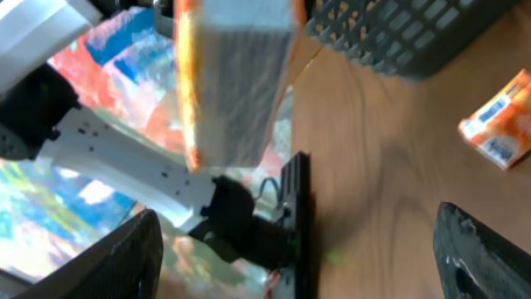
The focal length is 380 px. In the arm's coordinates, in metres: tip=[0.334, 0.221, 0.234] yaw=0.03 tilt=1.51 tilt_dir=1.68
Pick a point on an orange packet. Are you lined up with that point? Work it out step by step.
Orange packet: at (525, 112)
Going straight down, the gripper lands: below the image
Gap right in the image ≈ 0.047 m
Gap up in the image ≈ 0.199 m
Image right, in the arm's axes = (cos(yaw), sin(yaw)) = (cos(0.03), sin(0.03)) = (1.000, 0.030)
Image up, in the arm's axes = (-sin(yaw), cos(yaw)) = (-0.030, 1.000)
Move = gap right * image right + gap up * image up = 0.047 * (1.000, 0.030) + 0.199 * (-0.030, 1.000) = (0.041, 0.200) m
Target = tip + move = (0.334, 0.221) + (0.041, 0.200) = (0.375, 0.421) m
Distance to move = sqrt(0.041^2 + 0.200^2) = 0.204 m
Lined up (within 0.02 m)? 0.204 >= 0.02, so no
